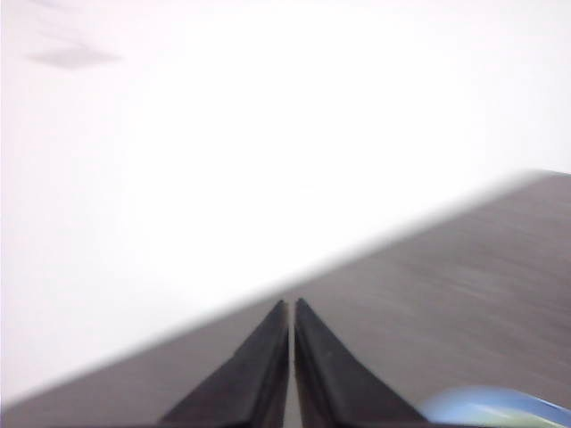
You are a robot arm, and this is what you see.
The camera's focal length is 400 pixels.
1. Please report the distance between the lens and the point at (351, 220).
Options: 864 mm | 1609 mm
864 mm
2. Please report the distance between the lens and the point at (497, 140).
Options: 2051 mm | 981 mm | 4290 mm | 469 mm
981 mm
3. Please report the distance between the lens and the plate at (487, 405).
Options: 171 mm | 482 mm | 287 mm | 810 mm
482 mm
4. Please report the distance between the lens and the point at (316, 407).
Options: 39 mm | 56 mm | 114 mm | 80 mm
80 mm
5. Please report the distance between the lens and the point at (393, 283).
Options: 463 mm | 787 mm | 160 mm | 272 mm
787 mm
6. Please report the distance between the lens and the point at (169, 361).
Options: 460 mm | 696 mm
696 mm
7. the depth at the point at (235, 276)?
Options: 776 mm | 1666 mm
776 mm
